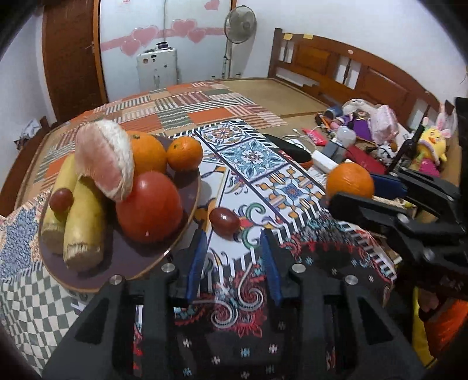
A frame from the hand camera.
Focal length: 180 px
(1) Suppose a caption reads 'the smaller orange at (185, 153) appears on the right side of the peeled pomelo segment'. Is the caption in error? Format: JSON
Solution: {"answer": "no"}
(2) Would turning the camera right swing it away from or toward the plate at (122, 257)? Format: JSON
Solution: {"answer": "away from"}
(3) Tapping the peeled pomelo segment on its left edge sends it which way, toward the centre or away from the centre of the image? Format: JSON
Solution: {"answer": "toward the centre"}
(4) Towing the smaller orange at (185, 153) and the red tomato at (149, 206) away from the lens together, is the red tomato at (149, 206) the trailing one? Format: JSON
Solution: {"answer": "yes"}
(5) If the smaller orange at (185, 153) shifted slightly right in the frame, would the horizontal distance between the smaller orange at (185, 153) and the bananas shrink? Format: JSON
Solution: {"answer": "no"}
